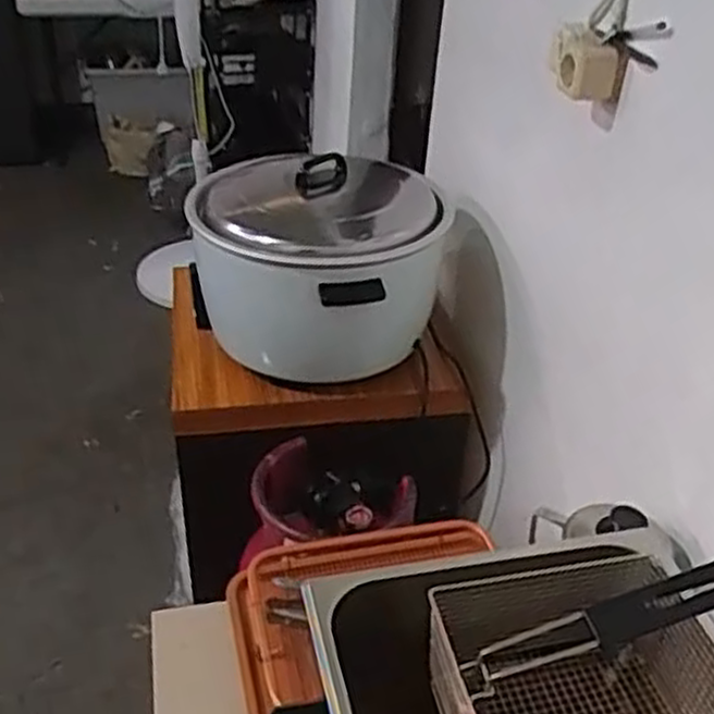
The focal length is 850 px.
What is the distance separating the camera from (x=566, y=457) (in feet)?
4.50

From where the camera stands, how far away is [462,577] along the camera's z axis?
0.73 metres

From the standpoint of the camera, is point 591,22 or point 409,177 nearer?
point 591,22

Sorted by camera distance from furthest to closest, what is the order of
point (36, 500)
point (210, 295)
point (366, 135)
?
point (366, 135) → point (36, 500) → point (210, 295)

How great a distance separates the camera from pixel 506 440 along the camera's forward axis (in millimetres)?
1489

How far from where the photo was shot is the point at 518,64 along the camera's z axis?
4.408 ft

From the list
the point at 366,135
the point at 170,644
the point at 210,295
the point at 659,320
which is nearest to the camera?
the point at 170,644

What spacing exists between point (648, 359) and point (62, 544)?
1379mm

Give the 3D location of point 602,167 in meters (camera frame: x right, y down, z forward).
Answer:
(0.322, -0.249, 1.117)

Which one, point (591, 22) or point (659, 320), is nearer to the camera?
point (591, 22)

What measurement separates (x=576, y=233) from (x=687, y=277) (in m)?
0.18

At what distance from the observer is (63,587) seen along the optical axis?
177.9 centimetres

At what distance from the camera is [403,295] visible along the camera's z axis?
1.34m

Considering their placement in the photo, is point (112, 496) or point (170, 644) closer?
point (170, 644)

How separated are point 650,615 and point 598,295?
72.5cm

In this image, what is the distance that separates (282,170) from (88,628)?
3.200ft

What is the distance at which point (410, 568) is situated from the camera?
2.364 ft

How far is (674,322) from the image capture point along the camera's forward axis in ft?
3.90

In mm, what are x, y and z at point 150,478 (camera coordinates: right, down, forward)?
(-508, 299, 2091)

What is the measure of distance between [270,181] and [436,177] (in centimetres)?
38.9

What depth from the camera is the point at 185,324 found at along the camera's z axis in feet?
4.94

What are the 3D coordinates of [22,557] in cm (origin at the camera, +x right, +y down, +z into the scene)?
(-76.2, 45.7, 193.1)

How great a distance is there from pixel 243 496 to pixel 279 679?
0.64m
